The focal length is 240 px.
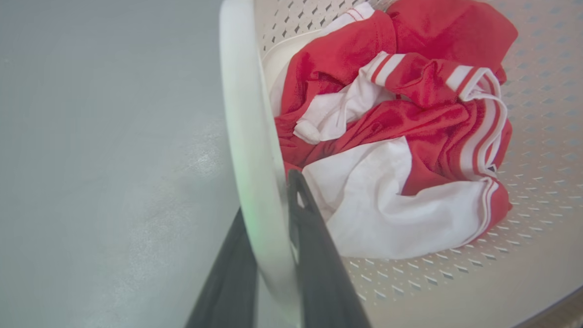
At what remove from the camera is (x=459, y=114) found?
0.18 m

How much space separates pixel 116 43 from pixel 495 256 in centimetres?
34.9

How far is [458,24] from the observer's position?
200 mm

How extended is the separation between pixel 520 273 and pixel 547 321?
1.52 inches

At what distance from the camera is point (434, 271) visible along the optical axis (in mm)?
163

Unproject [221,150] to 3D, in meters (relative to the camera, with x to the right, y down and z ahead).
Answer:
(-0.066, -0.013, 0.226)

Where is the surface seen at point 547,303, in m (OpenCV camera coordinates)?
(0.141, 0.077, 0.127)

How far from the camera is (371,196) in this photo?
0.580ft

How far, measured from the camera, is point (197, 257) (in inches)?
8.84

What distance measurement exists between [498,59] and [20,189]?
17.13 inches

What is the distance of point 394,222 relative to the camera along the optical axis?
6.83 inches

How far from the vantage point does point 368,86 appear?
0.19m

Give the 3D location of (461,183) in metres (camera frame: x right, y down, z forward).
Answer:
(0.129, 0.015, 0.183)

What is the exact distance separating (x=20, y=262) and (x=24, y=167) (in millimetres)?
83

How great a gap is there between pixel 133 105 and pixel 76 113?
0.05 m

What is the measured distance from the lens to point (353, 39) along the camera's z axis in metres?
0.19

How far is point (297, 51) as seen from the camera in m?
0.21

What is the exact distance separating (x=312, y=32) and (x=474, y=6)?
5.37 inches
